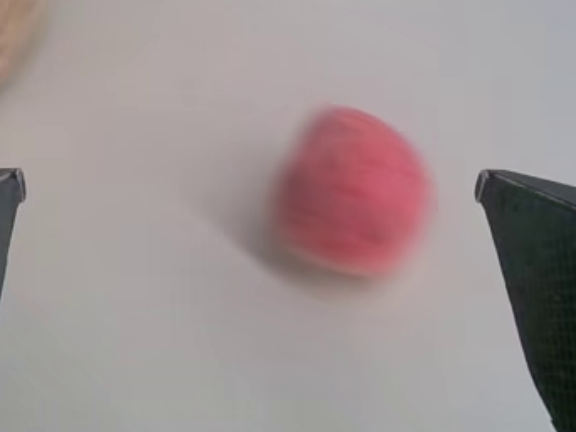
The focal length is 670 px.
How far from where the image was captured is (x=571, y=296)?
0.269 ft

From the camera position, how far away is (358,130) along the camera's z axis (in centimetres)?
23.3

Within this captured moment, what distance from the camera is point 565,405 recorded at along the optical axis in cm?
8.4

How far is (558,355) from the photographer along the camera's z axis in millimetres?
85

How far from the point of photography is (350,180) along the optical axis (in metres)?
0.225

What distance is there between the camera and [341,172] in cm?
22.6

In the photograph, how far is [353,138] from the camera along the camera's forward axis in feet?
0.756
